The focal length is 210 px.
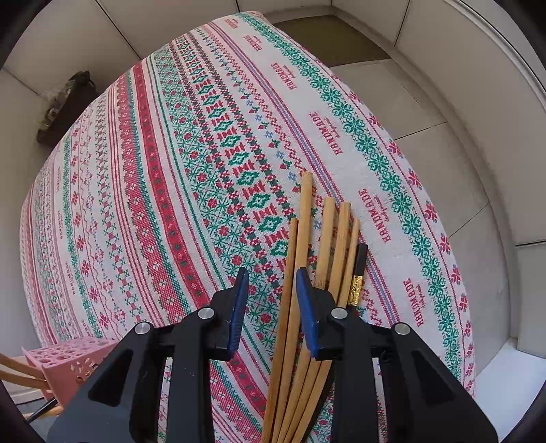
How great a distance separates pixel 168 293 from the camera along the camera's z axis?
0.134 meters

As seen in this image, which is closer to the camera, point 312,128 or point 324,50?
point 312,128

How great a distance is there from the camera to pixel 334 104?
5.53 inches

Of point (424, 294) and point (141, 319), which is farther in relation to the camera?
point (141, 319)

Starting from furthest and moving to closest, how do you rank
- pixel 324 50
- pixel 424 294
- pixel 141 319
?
pixel 324 50, pixel 141 319, pixel 424 294

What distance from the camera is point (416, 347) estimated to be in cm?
5.2

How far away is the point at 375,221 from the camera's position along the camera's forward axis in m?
0.126

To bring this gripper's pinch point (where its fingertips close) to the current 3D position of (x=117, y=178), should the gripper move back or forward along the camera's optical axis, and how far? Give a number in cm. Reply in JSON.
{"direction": "forward", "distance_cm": 2.1}

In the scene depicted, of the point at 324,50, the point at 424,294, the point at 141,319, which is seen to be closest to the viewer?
the point at 424,294

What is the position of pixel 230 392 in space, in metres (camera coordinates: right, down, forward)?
(-0.032, 0.128, 0.119)

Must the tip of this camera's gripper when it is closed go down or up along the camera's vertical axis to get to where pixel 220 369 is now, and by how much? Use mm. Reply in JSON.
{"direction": "down", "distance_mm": 72}

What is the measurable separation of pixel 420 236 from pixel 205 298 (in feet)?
0.508

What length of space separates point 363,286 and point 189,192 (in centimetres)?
13.4

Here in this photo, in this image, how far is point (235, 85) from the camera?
0.499 feet

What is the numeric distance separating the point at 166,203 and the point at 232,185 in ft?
0.176

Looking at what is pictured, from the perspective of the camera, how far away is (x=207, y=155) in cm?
14.5

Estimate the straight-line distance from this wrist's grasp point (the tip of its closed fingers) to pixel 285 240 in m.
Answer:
0.025

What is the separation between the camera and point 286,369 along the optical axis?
114 mm

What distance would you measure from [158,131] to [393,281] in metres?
0.219

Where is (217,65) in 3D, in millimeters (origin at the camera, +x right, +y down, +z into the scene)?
(-55, -154, 158)

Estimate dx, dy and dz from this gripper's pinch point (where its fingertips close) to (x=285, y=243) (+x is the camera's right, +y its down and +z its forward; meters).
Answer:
(0.008, -0.022, 0.001)

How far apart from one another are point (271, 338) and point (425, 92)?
80.8 centimetres

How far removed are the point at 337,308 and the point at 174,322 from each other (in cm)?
11.9

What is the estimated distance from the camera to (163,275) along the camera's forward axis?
5.35 inches

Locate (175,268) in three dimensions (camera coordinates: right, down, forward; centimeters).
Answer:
(-6.9, 3.2, 13.6)

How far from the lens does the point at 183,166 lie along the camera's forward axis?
14.6cm

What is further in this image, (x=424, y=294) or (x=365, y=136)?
(x=365, y=136)
